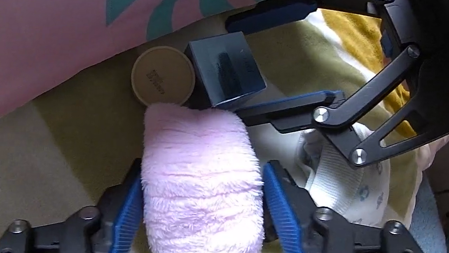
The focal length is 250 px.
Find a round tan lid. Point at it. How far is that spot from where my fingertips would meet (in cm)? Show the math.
Where the fingertips would meet: pixel (207, 167), depth ≈ 13.1 cm
Round tan lid: pixel (162, 75), depth ≈ 13.1 cm
Ahead = object depth − fingertip depth = 13.1 − 13.1 = 0.0 cm
Right of the fingertips ≈ -2.3 cm
Down from the fingertips ≈ -4.8 cm
Straight-line distance = √(ahead² + right² + down²) = √(0.0² + (-2.3)² + (-4.8)²) = 5.3 cm
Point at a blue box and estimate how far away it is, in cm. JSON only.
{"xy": [228, 73], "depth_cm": 13.4}
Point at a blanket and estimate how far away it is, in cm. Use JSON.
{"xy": [14, 178], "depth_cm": 10.2}
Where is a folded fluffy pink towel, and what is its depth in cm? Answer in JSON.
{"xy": [201, 195], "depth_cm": 9.6}
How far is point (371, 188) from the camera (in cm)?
11.6
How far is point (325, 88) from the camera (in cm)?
18.1
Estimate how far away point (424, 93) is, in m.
0.090
